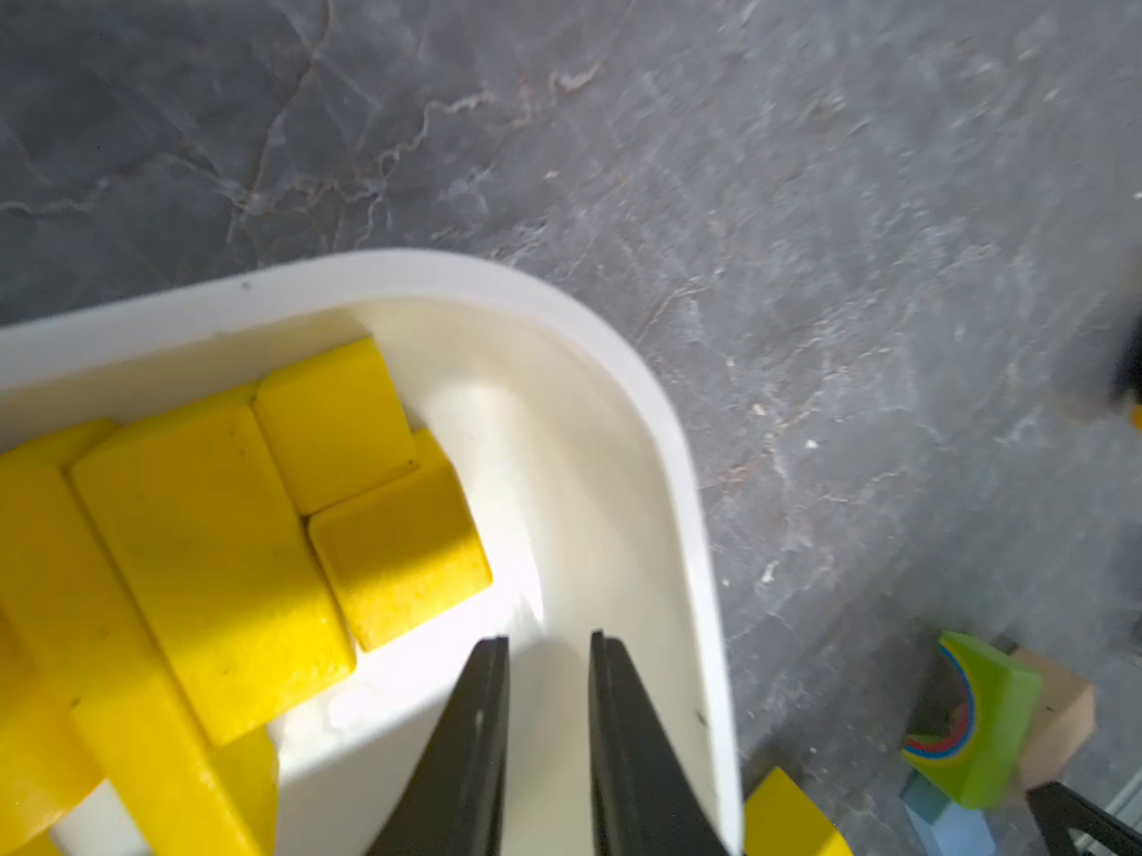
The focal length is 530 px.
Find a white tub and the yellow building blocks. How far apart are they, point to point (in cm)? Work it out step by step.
White tub: at (649, 419), depth ≈ 8.8 cm
Yellow building blocks: at (205, 560), depth ≈ 9.6 cm
Gap in the image plane ≈ 8.2 cm
Depth gap = 9.6 − 8.8 = 0.8 cm
Straight-line distance = √(gap in the image plane² + depth gap²) = √(8.2² + 0.8²) = 8.2 cm
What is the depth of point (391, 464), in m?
0.108
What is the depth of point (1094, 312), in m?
0.253
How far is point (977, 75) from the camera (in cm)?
19.8
